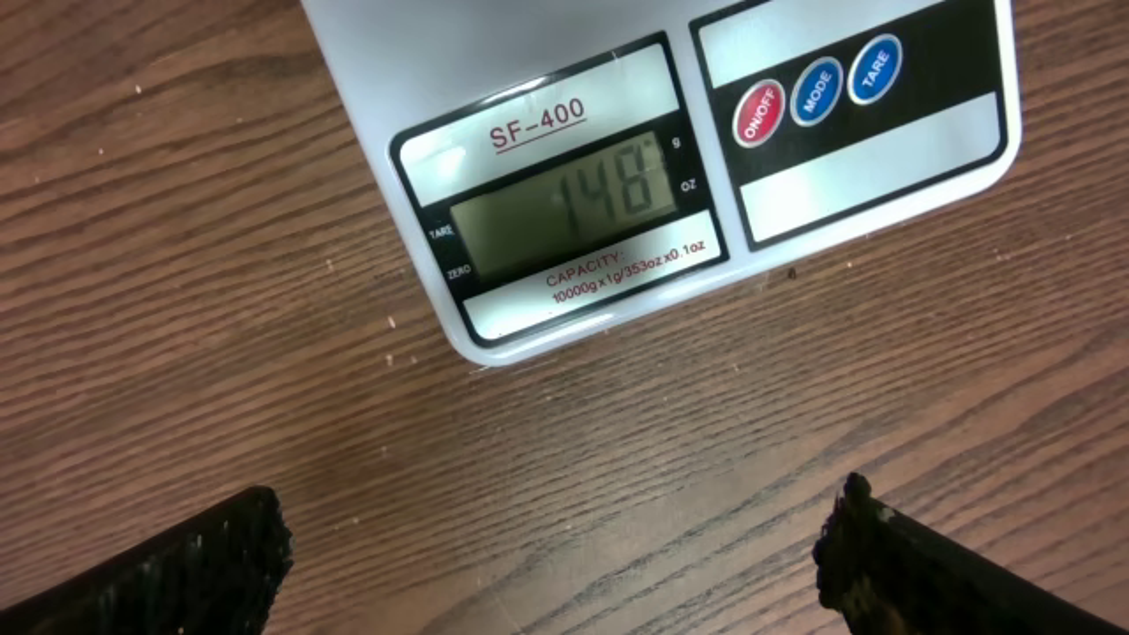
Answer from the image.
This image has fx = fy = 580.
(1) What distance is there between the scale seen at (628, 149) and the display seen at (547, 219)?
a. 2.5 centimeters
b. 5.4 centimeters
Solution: a. 2.5 centimeters
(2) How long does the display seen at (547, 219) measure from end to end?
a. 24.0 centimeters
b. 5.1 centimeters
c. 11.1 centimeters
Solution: b. 5.1 centimeters
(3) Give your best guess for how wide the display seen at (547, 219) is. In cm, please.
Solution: 2.1 centimeters.
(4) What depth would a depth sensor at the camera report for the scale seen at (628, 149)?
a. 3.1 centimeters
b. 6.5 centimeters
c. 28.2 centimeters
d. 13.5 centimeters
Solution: d. 13.5 centimeters
